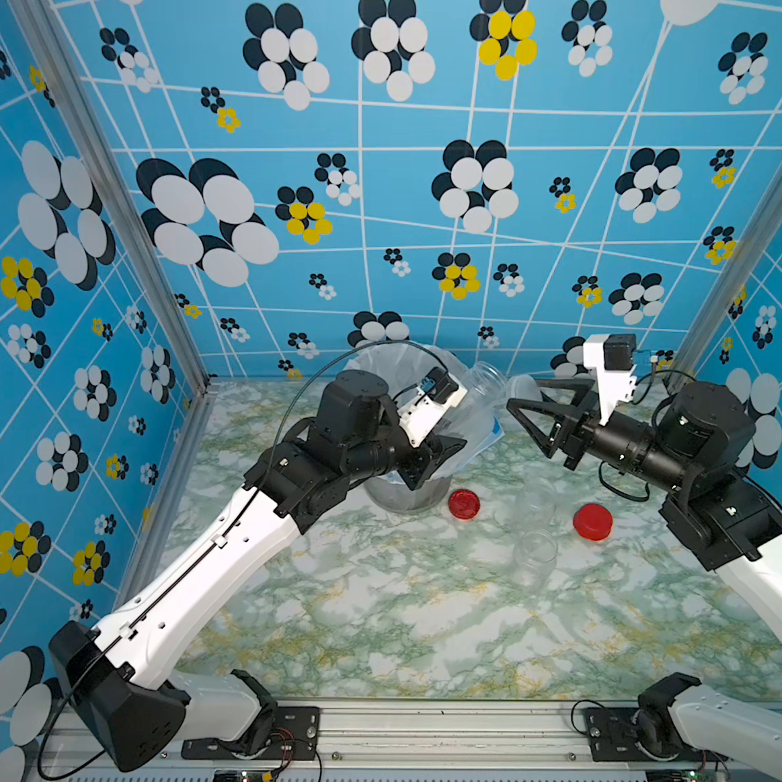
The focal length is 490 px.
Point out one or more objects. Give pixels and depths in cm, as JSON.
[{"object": "clear jar of mung beans", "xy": [539, 514], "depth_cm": 100.9}, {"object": "clear jar large red lid", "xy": [531, 569], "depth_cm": 92.8}, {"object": "small red jar lid", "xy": [464, 504], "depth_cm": 101.1}]
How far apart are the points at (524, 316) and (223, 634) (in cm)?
88.7
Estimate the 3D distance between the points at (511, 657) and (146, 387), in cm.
88.8
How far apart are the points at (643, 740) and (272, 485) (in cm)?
66.3
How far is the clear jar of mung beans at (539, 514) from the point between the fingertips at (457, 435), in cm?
42.5
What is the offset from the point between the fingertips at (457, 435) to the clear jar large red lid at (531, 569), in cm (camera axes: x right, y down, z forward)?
16.5, 25.8, 25.2
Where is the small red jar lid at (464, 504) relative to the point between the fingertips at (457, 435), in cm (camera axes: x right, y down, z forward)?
4.9, 14.9, 33.6
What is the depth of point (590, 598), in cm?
88.7
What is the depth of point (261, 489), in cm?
47.6
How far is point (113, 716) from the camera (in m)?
0.37
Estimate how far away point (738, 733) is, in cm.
54.3
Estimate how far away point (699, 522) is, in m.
0.47
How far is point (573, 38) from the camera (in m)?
0.74
